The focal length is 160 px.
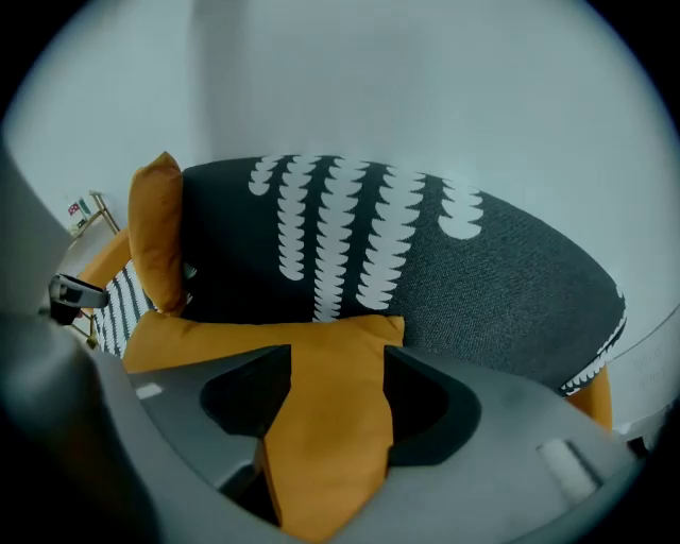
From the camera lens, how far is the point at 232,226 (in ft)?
0.864

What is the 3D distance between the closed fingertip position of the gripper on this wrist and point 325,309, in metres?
0.155

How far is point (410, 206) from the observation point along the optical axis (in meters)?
0.149

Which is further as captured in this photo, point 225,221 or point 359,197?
point 225,221

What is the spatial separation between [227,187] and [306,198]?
173 mm

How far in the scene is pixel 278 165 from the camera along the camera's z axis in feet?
0.643

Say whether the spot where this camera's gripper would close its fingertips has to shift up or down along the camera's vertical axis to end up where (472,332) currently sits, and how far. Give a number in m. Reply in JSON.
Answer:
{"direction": "down", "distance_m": 0.027}

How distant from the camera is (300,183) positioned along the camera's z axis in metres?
0.186

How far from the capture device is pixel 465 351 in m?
0.175

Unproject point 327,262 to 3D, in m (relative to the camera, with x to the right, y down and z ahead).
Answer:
(-0.014, -0.008, 0.214)

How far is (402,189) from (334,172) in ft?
0.263

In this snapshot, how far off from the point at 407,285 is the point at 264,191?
0.232 meters

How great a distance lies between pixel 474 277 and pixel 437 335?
3.63 inches

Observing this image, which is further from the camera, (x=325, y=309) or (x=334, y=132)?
(x=325, y=309)

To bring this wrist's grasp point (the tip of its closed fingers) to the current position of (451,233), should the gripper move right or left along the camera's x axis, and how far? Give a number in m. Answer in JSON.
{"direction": "right", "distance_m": 0.120}

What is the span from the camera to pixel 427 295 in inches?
6.84

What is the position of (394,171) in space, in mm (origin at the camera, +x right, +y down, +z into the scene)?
(63, -108, 157)

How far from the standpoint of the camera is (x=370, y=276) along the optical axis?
196mm

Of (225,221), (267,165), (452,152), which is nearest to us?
(452,152)

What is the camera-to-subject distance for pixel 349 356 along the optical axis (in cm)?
17.4

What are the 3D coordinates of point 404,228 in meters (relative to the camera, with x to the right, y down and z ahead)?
(0.068, -0.041, 0.157)

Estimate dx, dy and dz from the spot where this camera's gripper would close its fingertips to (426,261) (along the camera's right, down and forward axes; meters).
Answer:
(0.102, -0.061, 0.053)

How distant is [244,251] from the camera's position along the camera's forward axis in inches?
10.81

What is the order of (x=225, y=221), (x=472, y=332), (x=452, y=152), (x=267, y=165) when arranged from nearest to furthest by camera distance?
1. (x=452, y=152)
2. (x=472, y=332)
3. (x=267, y=165)
4. (x=225, y=221)

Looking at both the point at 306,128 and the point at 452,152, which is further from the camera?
the point at 306,128

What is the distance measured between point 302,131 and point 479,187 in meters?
0.241

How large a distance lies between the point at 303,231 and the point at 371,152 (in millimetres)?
133
